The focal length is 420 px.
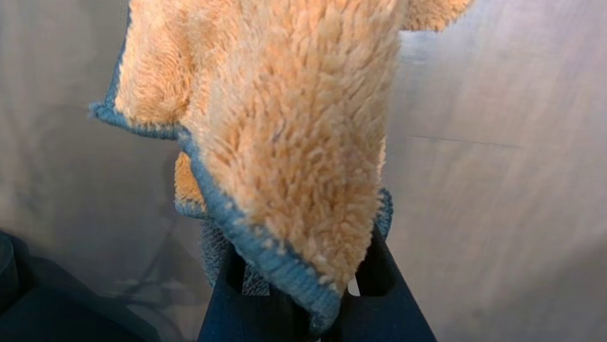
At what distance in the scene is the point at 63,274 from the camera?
0.48 meters

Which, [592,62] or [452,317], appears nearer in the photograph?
[592,62]

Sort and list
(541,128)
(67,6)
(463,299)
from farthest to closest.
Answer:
1. (463,299)
2. (541,128)
3. (67,6)

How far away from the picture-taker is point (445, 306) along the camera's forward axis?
53.1 cm

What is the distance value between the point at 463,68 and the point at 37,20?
0.40 metres

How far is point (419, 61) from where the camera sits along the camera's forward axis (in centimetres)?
39.4

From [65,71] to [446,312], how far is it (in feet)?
1.71

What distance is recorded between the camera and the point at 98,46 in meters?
0.38

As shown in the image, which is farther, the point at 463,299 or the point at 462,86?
the point at 463,299

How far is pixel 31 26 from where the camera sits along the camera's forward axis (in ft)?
1.20

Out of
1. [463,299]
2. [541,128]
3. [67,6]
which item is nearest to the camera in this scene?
[67,6]

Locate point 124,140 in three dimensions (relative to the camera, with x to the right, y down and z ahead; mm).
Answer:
(-188, -31, 417)

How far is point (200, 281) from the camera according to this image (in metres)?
0.50

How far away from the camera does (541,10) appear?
1.259ft

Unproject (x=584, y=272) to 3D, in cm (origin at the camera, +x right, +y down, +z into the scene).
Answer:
(33.0, 12.0, 51.5)

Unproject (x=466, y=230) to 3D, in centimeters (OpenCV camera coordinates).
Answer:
(18.1, 6.8, 48.2)

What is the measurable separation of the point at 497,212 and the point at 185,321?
399 millimetres

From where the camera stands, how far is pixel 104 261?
0.48m

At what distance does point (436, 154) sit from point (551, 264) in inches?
8.35

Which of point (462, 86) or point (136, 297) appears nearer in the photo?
point (462, 86)

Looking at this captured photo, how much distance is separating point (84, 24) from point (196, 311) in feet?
1.17

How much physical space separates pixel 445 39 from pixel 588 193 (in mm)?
241

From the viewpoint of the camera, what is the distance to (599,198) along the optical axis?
18.60 inches
